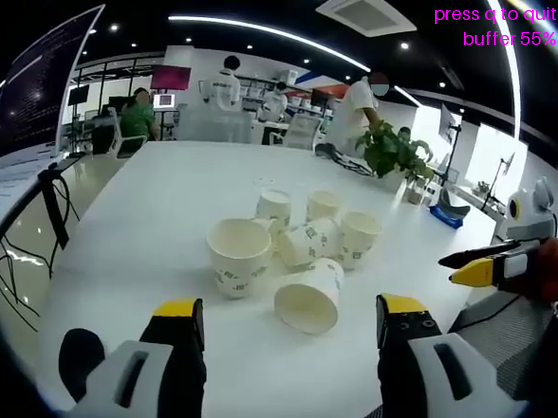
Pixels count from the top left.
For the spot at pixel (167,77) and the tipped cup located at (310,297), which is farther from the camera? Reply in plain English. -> The spot at pixel (167,77) is more distant.
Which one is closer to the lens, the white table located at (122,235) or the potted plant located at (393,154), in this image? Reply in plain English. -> It's the white table.
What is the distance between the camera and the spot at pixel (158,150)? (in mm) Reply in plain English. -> I'd say 774mm.
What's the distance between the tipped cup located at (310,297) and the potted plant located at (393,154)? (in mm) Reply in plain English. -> That's roughly 760mm.
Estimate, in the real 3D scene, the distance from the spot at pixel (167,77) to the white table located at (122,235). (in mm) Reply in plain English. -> roughly 2816mm
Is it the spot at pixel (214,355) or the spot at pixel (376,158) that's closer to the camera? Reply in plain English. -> Closer: the spot at pixel (214,355)
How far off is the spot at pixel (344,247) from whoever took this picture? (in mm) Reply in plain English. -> Estimated at 304mm.
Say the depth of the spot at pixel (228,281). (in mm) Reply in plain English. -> Roughly 212mm from the viewpoint.
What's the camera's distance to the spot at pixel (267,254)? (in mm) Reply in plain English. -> Somewhere near 225mm.
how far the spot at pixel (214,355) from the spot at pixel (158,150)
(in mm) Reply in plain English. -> The distance is about 887mm.
